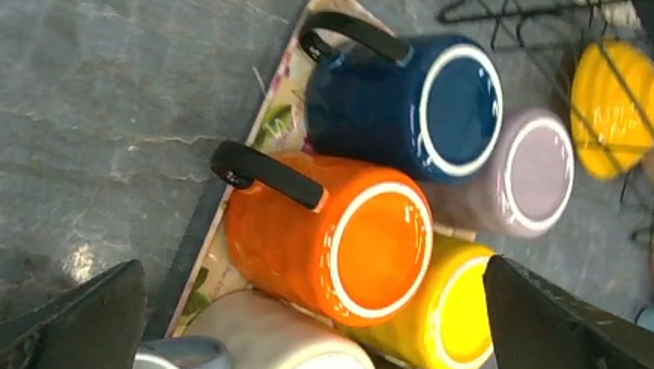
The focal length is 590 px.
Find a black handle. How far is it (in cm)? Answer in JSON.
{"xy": [238, 161], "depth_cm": 28.7}
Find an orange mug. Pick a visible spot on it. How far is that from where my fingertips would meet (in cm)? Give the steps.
Where the fingertips would meet: at (314, 275), depth ~ 14.9 cm
Orange mug: at (328, 232), depth ~ 27.5 cm
Ahead = object depth - fingertip depth = 27.5 - 14.9 = 12.6 cm
Right of the fingertips ~ 0.5 cm
Down from the fingertips ~ -0.4 cm
Distance = sqrt(ahead**2 + right**2 + down**2) = sqrt(12.6**2 + 0.5**2 + (-0.4)**2) = 12.6 cm
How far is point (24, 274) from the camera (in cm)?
28.2
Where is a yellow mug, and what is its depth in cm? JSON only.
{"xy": [438, 333], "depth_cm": 33.1}
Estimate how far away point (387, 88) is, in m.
0.309
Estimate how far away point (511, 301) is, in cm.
12.9
